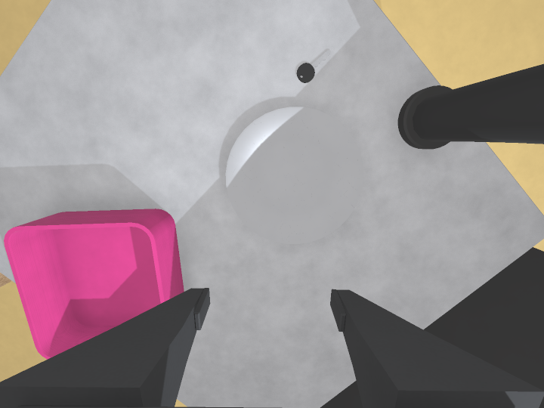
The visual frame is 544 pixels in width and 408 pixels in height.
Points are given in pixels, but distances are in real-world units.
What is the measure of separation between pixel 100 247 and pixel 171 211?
0.469 ft

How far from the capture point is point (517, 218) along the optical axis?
0.425m

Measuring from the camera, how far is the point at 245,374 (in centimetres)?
50.3

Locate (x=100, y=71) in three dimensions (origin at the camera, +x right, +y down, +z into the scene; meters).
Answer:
(-0.254, -0.197, 0.373)

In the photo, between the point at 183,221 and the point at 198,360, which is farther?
the point at 198,360

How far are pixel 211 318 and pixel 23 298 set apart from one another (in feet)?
0.939

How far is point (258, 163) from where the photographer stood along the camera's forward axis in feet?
1.313

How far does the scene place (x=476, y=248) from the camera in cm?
43.8

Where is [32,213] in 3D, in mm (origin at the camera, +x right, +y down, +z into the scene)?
(-405, 16, 424)

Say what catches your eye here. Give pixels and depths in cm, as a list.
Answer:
- key (309, 69): 36.9 cm
- bin (91, 271): 44.6 cm

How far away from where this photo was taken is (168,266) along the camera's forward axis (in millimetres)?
397

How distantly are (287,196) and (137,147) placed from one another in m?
0.253

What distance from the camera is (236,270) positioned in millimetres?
449

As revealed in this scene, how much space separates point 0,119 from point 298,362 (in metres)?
0.657

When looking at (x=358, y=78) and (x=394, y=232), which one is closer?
(x=358, y=78)

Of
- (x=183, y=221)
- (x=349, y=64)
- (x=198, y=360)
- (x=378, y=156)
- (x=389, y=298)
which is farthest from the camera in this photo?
(x=198, y=360)

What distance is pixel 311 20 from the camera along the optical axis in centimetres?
35.7

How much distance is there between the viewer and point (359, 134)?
39.3 centimetres
